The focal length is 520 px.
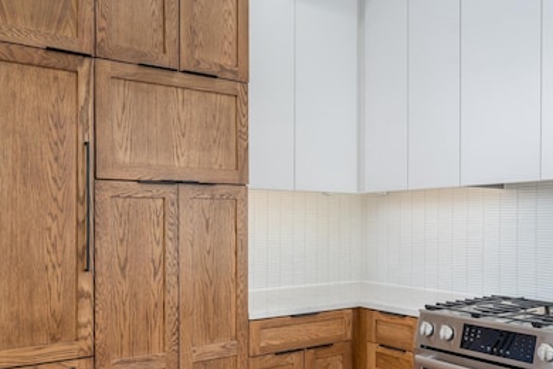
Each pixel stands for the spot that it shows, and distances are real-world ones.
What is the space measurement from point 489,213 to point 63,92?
2.13 meters

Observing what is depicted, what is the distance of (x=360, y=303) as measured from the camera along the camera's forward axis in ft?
8.88

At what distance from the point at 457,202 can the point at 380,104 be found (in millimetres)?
689

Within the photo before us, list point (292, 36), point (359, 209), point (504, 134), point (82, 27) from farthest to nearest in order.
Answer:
point (359, 209), point (292, 36), point (504, 134), point (82, 27)

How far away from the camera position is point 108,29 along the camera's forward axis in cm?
201

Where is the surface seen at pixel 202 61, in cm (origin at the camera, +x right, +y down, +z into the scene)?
(-32, -51, 225)

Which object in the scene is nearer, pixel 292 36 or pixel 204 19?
pixel 204 19

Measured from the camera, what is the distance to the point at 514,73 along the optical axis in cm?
236

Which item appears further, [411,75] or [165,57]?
[411,75]

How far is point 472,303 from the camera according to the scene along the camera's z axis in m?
2.46

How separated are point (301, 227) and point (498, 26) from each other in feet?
4.92

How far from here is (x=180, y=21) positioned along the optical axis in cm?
219

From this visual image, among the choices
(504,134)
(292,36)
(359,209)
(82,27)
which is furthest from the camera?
(359,209)

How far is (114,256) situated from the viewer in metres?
1.95

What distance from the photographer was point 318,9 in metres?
2.92

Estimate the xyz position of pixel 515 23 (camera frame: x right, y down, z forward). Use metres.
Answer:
(1.04, -0.70, 2.36)

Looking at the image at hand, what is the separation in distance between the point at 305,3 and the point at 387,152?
91cm

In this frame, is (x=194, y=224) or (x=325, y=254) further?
(x=325, y=254)

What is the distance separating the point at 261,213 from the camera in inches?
119

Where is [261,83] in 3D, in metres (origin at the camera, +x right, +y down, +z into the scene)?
(-0.08, -0.51, 2.69)

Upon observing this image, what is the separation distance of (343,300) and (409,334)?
432 mm

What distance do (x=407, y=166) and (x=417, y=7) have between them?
32.0 inches

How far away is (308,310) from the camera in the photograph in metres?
2.54
